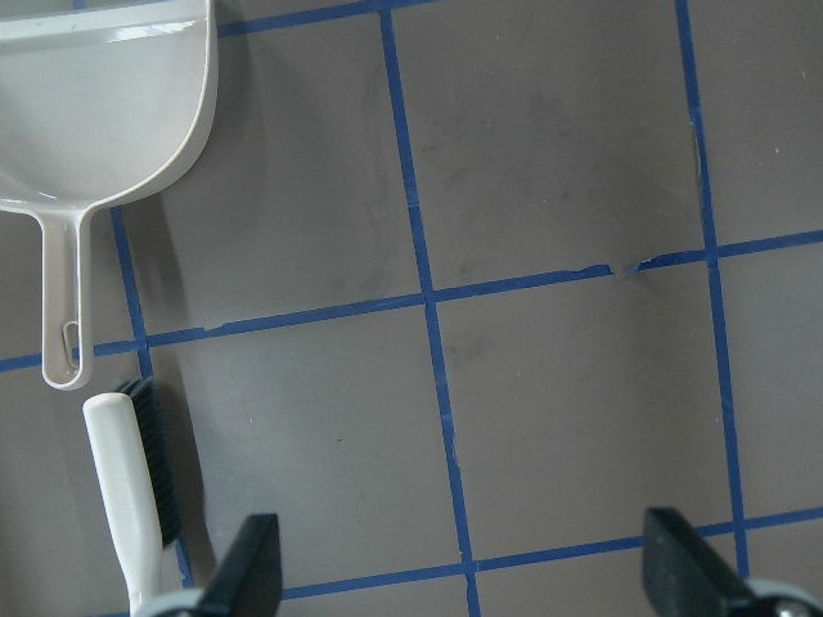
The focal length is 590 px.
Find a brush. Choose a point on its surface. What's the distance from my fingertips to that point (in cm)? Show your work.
Where the fingertips would meet: pixel (459, 527), depth ≈ 16.0 cm
Brush: pixel (124, 420), depth ≈ 45.4 cm
Forward = object depth - fingertip depth = 45.4 - 16.0 = 29.4 cm
Right of the fingertips ≈ -23.6 cm
Down from the fingertips ≈ 2.9 cm
Total distance = √(forward² + right² + down²) = √(29.4² + (-23.6)² + 2.9²) = 37.8 cm
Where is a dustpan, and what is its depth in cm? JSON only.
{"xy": [109, 89], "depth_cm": 48.1}
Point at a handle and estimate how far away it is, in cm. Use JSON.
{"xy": [67, 256], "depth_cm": 44.4}
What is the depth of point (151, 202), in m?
0.491
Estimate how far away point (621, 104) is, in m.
0.483
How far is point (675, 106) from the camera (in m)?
0.483
